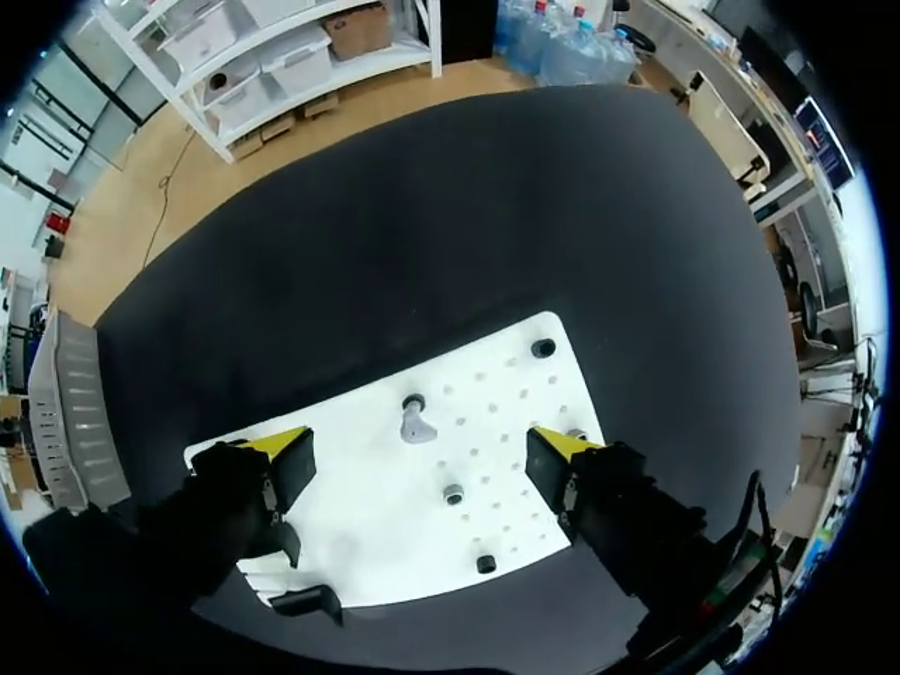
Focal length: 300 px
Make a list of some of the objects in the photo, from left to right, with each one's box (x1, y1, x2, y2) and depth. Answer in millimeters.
1. white perforated board: [186, 312, 603, 608]; 156 mm
2. brown cardboard box: [231, 129, 263, 159]; 1074 mm
3. brown cardboard box: [262, 111, 295, 143]; 1065 mm
4. brown cardboard box: [302, 91, 339, 118]; 1059 mm
5. gray plastic knob: [399, 397, 437, 444]; 137 mm
6. black cylindrical cap: [477, 555, 496, 574]; 141 mm
7. black cylindrical cap: [532, 339, 557, 359]; 161 mm

